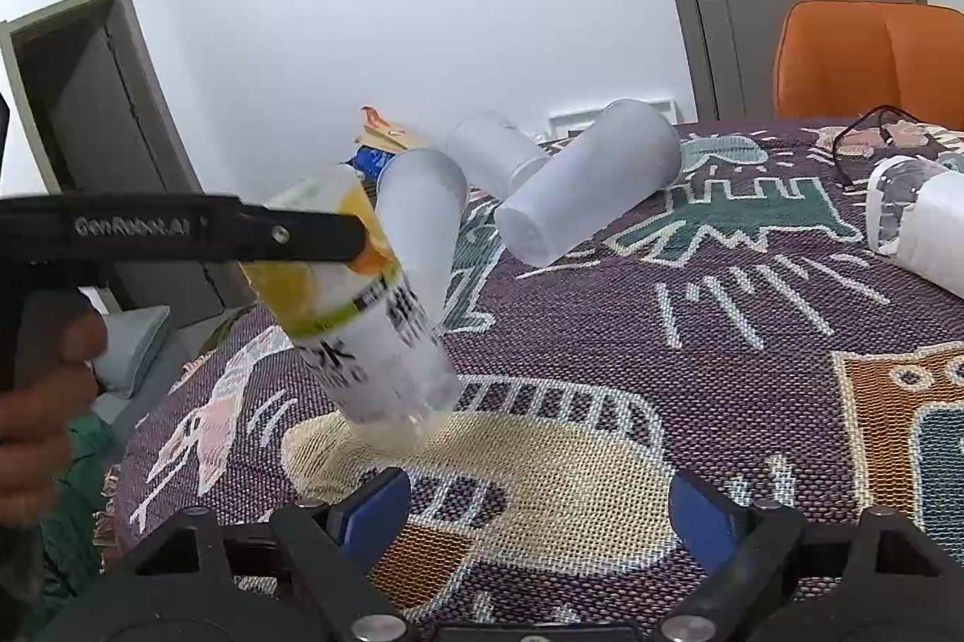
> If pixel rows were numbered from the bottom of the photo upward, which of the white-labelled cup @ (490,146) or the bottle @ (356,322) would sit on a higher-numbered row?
the white-labelled cup
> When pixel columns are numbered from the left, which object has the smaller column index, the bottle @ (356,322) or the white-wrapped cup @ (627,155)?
the bottle
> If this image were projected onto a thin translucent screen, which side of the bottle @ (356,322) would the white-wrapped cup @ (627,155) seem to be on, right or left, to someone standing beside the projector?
right
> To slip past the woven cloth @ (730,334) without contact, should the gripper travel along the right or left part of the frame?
left
